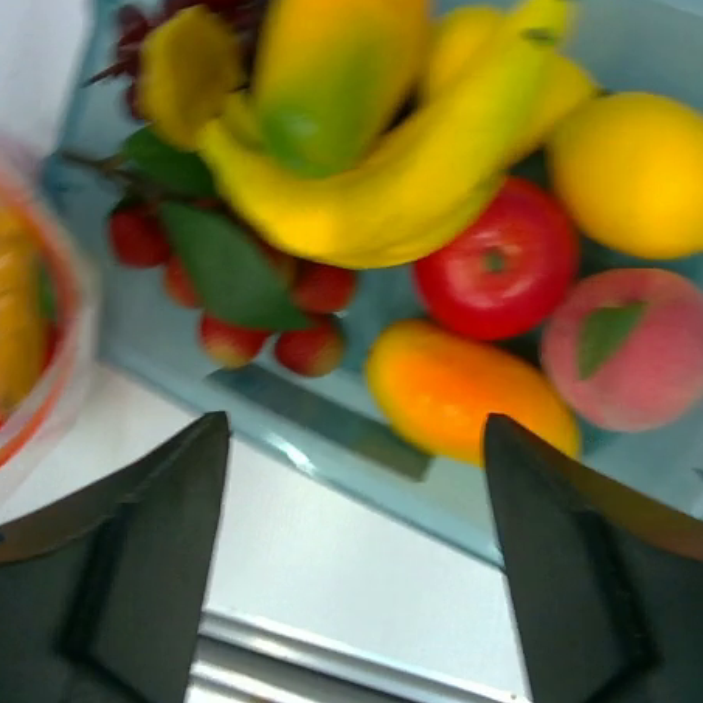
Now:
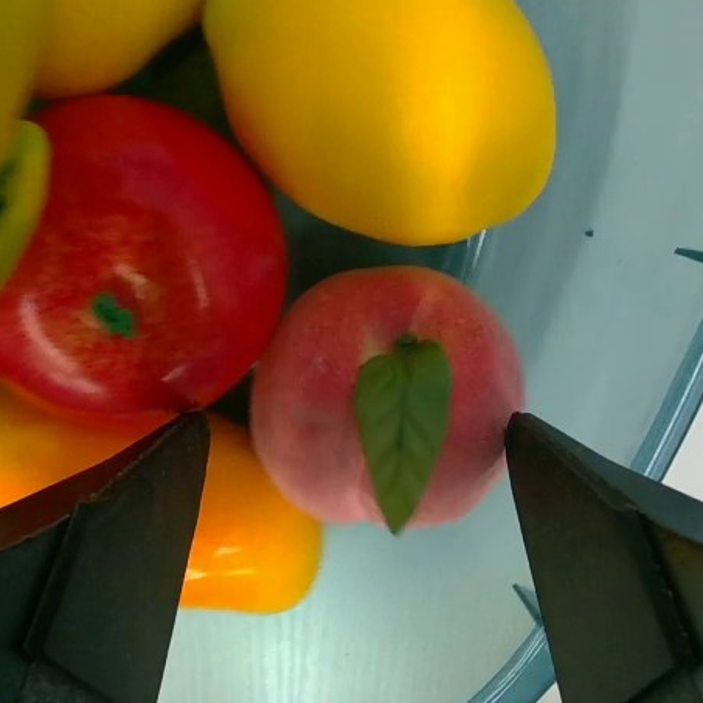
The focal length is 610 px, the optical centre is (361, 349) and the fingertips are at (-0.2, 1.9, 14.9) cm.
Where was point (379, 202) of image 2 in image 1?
[632, 230]
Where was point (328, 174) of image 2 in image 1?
[606, 214]
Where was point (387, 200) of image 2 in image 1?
[636, 229]
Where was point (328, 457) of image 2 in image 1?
[568, 349]
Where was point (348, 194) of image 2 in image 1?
[615, 225]
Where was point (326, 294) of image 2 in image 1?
[599, 276]
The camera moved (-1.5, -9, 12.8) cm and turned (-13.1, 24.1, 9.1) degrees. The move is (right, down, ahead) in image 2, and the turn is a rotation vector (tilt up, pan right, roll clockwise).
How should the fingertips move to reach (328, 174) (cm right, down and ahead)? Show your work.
Same point in image 1: (606, 214)
Lens distortion: small
With the camera's turn undone = (606, 214) rotated by (13.1, -24.1, -9.1) degrees = (310, 53)
Disparity in y = 53 − 174 = -121 px
Pixels from centre = 53 − 349 = -296 px
Depth = (focal length × move down − pixels from centre × move ahead) ÷ disparity = (610 × (-9) − (-296) × 12.8) ÷ (-121) = (-5490 − (-3788.8)) ÷ (-121) = -1701.2 ÷ (-121) = 14.1 cm
Right of the camera = (x − centre x) × depth ÷ focal length = (328 − 361) × 14.1 ÷ 610 = -0.8 cm
Down from the camera = (y − centre y) × depth ÷ focal length = (174 − 349) × 14.1 ÷ 610 = -4.0 cm
Offset = (right, down, depth) − fingertips = (-0.8, -4.0, 14.1) − (-0.2, 1.9, 14.9) = (-0.6, -5.9, -0.8) cm
Would the fingertips close on that exact spot? no
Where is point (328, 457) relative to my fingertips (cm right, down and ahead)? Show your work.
Same point in image 1: (568, 349)
Lens distortion: small
With the camera's turn undone = (568, 349) rotated by (13.1, -24.1, -9.1) degrees = (292, 197)
Disparity in y = 197 − 457 = -260 px
Pixels from centre = 197 − 349 = -152 px
Depth = (focal length × move down − pixels from centre × move ahead) ÷ disparity = (610 × (-9) − (-152) × 12.8) ÷ (-260) = (-5490 − (-1945.6)) ÷ (-260) = -3544.4 ÷ (-260) = 13.6 cm
Right of the camera = (x − centre x) × depth ÷ focal length = (328 − 361) × 13.6 ÷ 610 = -0.7 cm
Down from the camera = (y − centre y) × depth ÷ focal length = (457 − 349) × 13.6 ÷ 610 = 2.4 cm
Offset = (right, down, depth) − fingertips = (-0.7, 2.4, 13.6) − (-0.2, 1.9, 14.9) = (-0.5, 0.5, -1.3) cm
Would the fingertips close on that exact spot? yes
